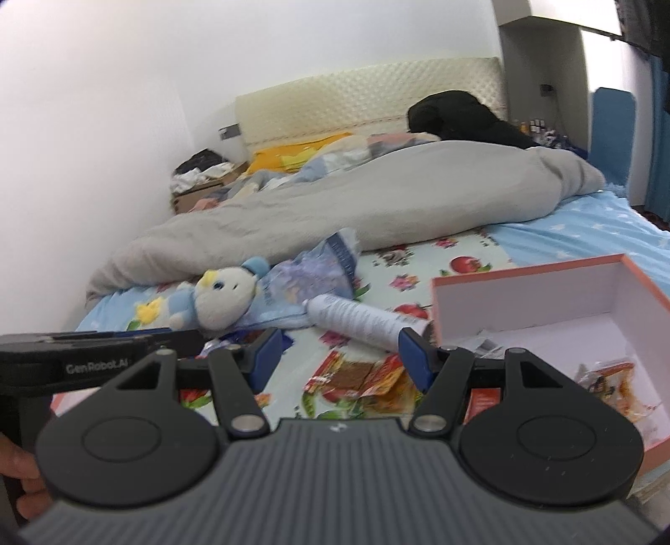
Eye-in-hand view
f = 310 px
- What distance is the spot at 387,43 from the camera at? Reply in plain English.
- The depth at the spot at 387,43 is 1.654m.
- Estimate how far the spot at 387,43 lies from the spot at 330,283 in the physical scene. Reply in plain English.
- The distance separating the spot at 330,283 and the spot at 387,43 is roughly 1.848m.
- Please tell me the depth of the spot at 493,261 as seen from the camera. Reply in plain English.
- The depth of the spot at 493,261 is 0.595m.
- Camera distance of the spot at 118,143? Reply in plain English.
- The spot at 118,143 appears at a camera distance of 1.319m.
